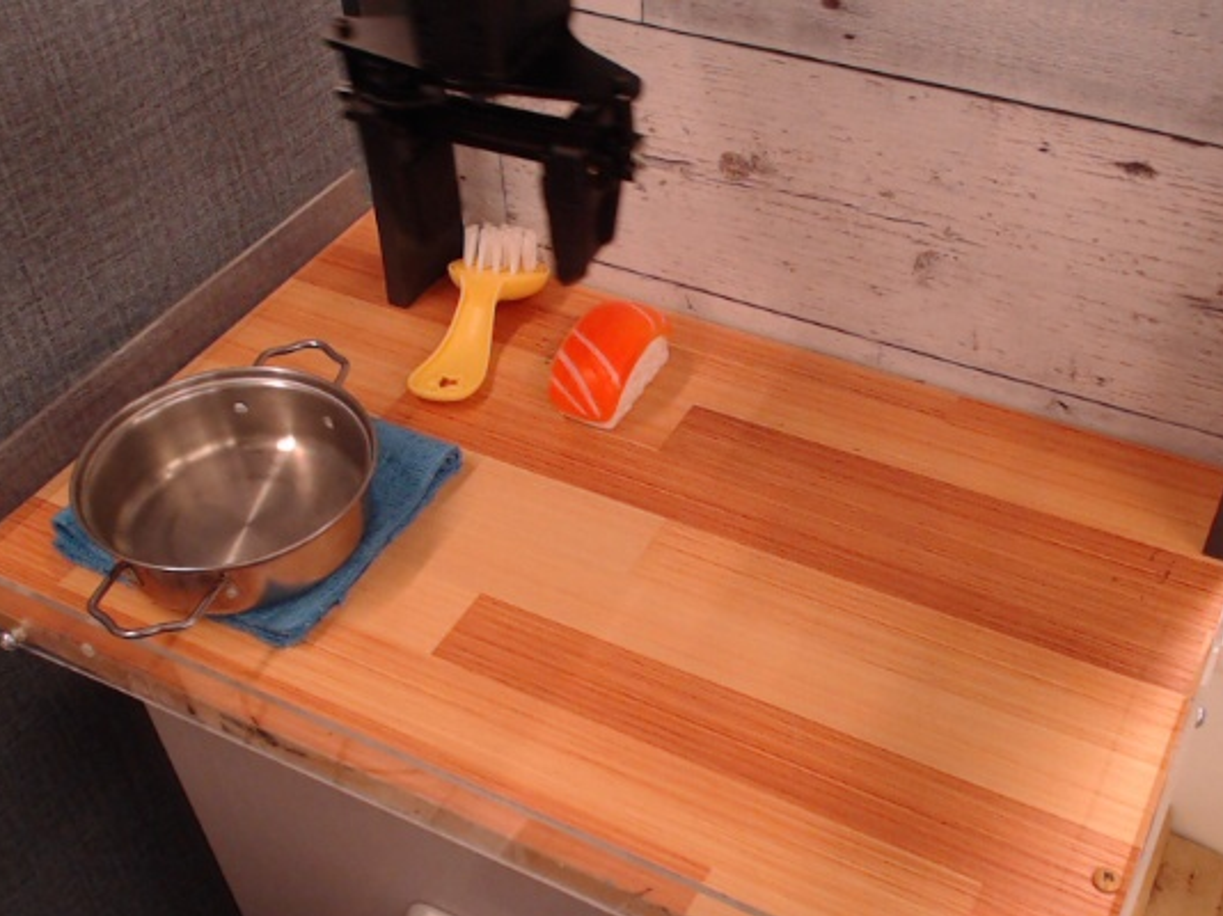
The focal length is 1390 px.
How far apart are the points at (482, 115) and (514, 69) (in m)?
0.02
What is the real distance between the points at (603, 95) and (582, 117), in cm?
1.4
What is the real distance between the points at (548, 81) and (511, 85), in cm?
1.1
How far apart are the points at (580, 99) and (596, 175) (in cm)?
2.4
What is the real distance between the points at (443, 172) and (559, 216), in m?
0.06
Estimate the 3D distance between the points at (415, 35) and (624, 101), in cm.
6.3
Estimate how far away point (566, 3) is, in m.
0.42
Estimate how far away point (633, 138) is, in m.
0.41
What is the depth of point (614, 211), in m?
0.44
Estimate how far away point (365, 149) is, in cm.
43.4
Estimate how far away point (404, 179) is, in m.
0.44
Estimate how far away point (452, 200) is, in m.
0.47
